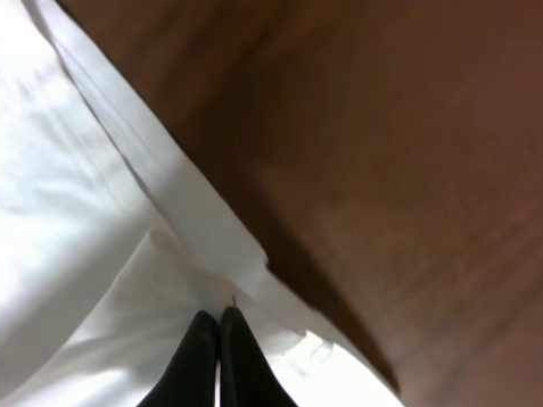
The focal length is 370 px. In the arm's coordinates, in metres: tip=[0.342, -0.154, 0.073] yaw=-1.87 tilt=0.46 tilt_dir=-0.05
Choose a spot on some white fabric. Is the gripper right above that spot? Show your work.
White fabric: pixel (19, 216)
Going straight down, the gripper lands at: (241, 277)
Error right in the picture ≈ -0.118 m
Error up in the picture ≈ 0.029 m
Picture right, in the arm's axes = (cos(yaw), sin(yaw)) = (cos(-1.87), sin(-1.87)) = (-0.295, -0.956)
Picture up, in the arm's axes = (-sin(yaw), cos(yaw)) = (0.956, -0.295)
Move = error right × picture right + error up × picture up = -0.118 × (-0.295, -0.956) + 0.029 × (0.956, -0.295) = (0.063, 0.104) m
Goal = tip + move = (0.342, -0.154) + (0.063, 0.104) = (0.405, -0.050) m
Distance to move = √(0.063² + 0.104²) = 0.122 m
Lined up (within 0.02 m)? 0.122 ≥ 0.02, so no
